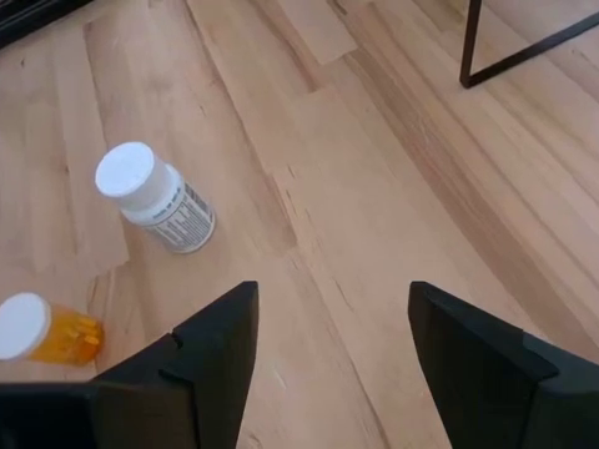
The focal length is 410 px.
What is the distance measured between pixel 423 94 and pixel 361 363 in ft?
0.76

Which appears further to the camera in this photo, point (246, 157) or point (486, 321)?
point (246, 157)

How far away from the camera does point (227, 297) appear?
0.09 m

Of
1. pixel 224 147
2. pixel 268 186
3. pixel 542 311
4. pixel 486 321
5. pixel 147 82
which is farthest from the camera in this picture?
pixel 147 82

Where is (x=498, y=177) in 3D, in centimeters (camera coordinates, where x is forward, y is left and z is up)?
(30.5, -15.0, 3.5)

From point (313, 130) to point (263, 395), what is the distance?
0.22 m

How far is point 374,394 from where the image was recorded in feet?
0.86

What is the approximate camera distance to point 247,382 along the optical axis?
9.2 cm

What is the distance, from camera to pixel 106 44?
49.8cm

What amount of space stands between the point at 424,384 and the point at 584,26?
12.89 inches

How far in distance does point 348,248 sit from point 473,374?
0.23 meters

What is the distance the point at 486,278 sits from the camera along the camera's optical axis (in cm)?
27.7

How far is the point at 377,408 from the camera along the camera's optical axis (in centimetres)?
25.9

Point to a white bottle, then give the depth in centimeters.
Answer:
(154, 198), 27.6 centimeters

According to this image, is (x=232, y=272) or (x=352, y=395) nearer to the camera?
(x=352, y=395)

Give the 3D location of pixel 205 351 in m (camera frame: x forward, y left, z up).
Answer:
(0.067, 0.016, -0.021)

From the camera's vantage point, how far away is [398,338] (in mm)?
274

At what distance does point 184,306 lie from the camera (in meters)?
0.32
